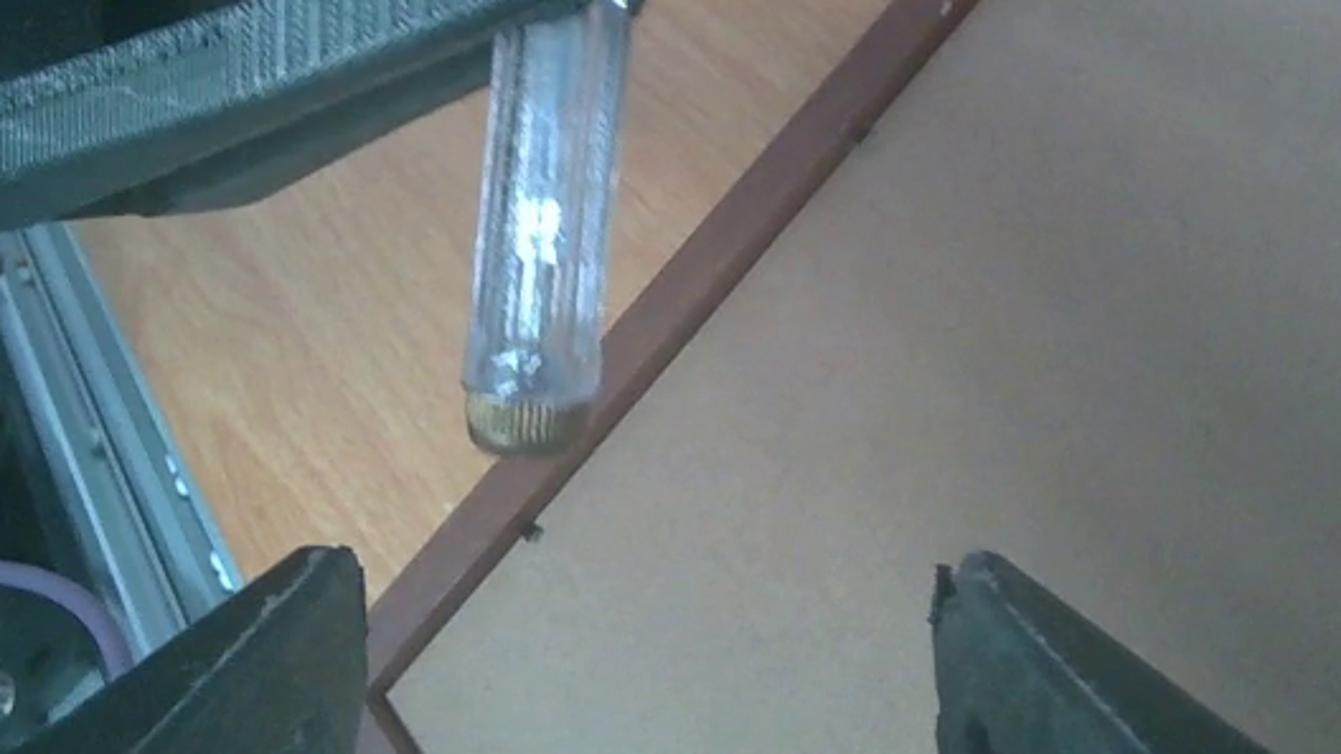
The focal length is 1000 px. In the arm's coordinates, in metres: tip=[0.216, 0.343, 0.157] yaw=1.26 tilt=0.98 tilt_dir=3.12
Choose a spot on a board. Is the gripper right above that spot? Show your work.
Board: pixel (1111, 234)
Spot straight below the gripper: (914, 690)
Offset right in the picture ≈ 0.057 m
Offset up in the picture ≈ 0.095 m
Picture right, in the arm's axes = (cos(yaw), sin(yaw)) = (cos(1.26), sin(1.26)) = (0.306, 0.952)
Picture up, in the arm's axes = (-sin(yaw), cos(yaw)) = (-0.952, 0.306)
Move = offset right × picture right + offset up × picture up = 0.057 × (0.306, 0.952) + 0.095 × (-0.952, 0.306) = (-0.073, 0.083) m
New position = tip + move = (0.216, 0.343) + (-0.073, 0.083) = (0.143, 0.426) m
Length of the move = √((-0.073)² + 0.083²) = 0.111 m
Lined up (within 0.02 m)? 0.111 ≥ 0.02, so no
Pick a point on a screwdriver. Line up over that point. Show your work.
Screwdriver: pixel (539, 234)
Spot straight below the gripper: (914, 690)
Offset right in the picture ≈ -0.005 m
Offset up in the picture ≈ 0.033 m
Picture right, in the arm's axes = (cos(yaw), sin(yaw)) = (cos(1.26), sin(1.26)) = (0.306, 0.952)
Picture up, in the arm's axes = (-sin(yaw), cos(yaw)) = (-0.952, 0.306)
Move = offset right × picture right + offset up × picture up = -0.005 × (0.306, 0.952) + 0.033 × (-0.952, 0.306) = (-0.033, 0.005) m
New position = tip + move = (0.216, 0.343) + (-0.033, 0.005) = (0.183, 0.348) m
Length of the move = √((-0.033)² + 0.005²) = 0.033 m
Lined up before the move (within 0.02 m)? 0.033 ≥ 0.02, so no
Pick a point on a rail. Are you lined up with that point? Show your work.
Rail: pixel (780, 173)
Spot straight below the gripper: (914, 690)
Offset right in the picture ≈ -0.021 m
Offset up in the picture ≈ 0.131 m
Picture right, in the arm's axes = (cos(yaw), sin(yaw)) = (cos(1.26), sin(1.26)) = (0.306, 0.952)
Picture up, in the arm's axes = (-sin(yaw), cos(yaw)) = (-0.952, 0.306)
Move = offset right × picture right + offset up × picture up = -0.021 × (0.306, 0.952) + 0.131 × (-0.952, 0.306) = (-0.131, 0.020) m
New position = tip + move = (0.216, 0.343) + (-0.131, 0.020) = (0.085, 0.363) m
Length of the move = √((-0.131)² + 0.020²) = 0.133 m
Lined up (within 0.02 m)? 0.133 ≥ 0.02, so no
